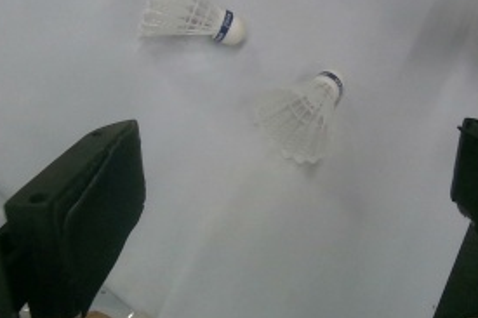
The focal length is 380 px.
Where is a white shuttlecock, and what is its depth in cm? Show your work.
Pixel: (294, 110)
Endpoints: (293, 86), (320, 156)
Apparent size = √((320 − 293)² + (156 − 86)²) = 75 px
True size ≈ 6.2 cm
Distance from the camera = focal length × true size / apparent size = 380 × 6.2 / 75 = 31.4 cm
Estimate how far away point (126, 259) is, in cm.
24.3
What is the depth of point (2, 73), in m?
0.265
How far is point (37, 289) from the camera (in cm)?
6.1
